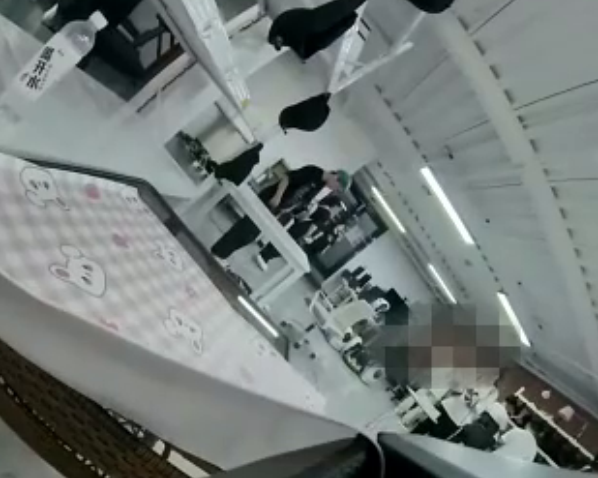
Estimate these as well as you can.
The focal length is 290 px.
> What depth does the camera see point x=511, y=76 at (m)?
1.53
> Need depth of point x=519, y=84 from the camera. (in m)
1.51
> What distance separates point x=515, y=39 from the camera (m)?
1.38
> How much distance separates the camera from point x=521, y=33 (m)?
1.33
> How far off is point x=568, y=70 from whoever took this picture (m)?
1.21
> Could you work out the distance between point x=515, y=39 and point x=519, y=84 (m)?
0.30
